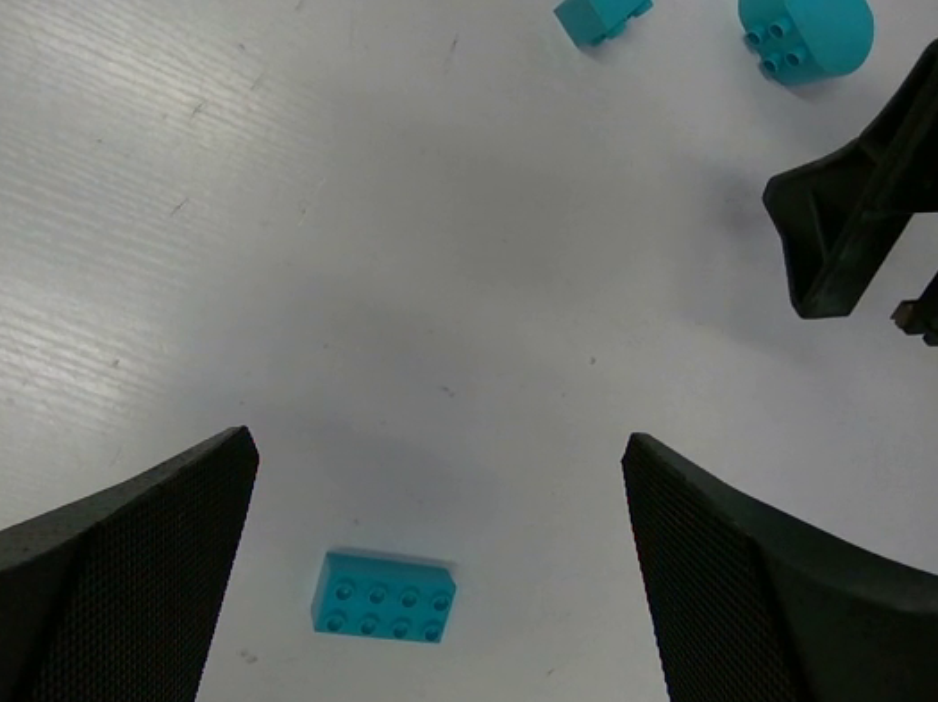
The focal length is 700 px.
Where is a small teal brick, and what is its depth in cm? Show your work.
Position in the image: (385, 599)
Edge pixels: (316, 591), (451, 607)
Size in the image = sqrt((451 - 316)^2 + (607 - 591)^2) = 136 px
Physical size: about 6.5 cm
Distance from the camera = focal length * physical size / size in the image = 700 * 6.5 / 136 = 33.5 cm
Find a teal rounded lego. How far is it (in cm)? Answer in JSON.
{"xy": [806, 13], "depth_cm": 31.4}
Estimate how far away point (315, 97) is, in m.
0.289
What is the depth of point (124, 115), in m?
0.270
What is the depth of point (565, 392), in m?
0.351
